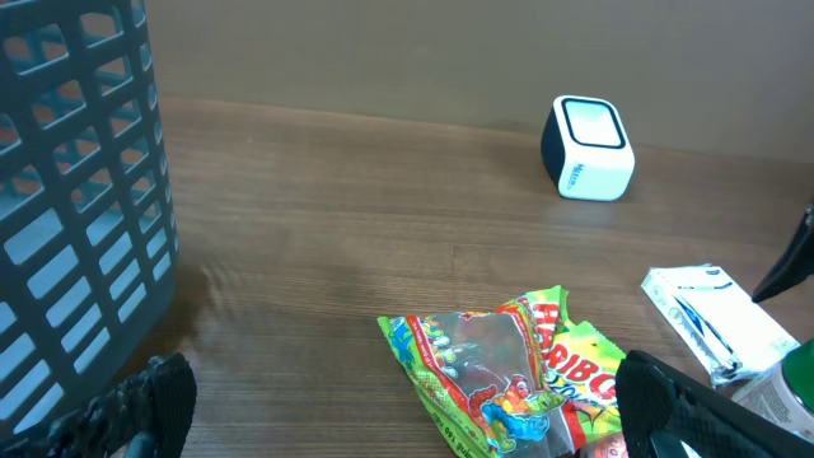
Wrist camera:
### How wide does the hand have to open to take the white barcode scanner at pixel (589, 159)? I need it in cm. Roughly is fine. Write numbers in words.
Eleven centimetres.

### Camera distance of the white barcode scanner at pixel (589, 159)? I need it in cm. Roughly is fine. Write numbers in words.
Forty-eight centimetres.

